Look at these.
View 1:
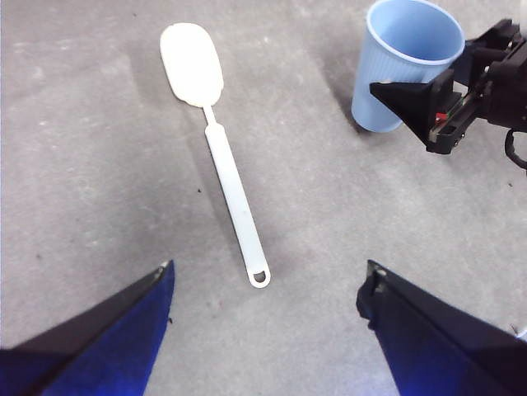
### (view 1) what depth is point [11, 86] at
0.383 meters

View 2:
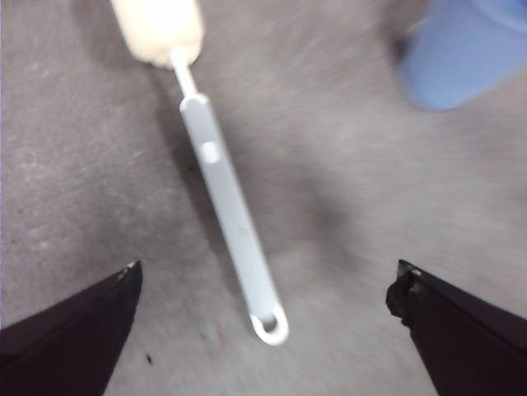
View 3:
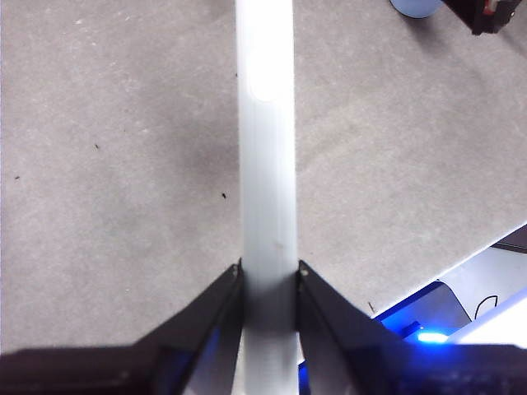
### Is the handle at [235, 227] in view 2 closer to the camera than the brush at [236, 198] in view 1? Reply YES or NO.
YES

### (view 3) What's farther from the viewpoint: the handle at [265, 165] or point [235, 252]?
point [235, 252]

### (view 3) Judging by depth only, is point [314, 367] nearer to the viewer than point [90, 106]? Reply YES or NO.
YES

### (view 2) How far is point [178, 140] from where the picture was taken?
0.269 meters

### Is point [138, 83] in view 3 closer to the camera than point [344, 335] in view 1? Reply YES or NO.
NO

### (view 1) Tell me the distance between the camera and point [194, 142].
0.390 meters

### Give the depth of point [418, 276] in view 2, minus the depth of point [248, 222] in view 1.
-0.232 meters

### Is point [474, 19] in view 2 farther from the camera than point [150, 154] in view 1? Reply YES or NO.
NO

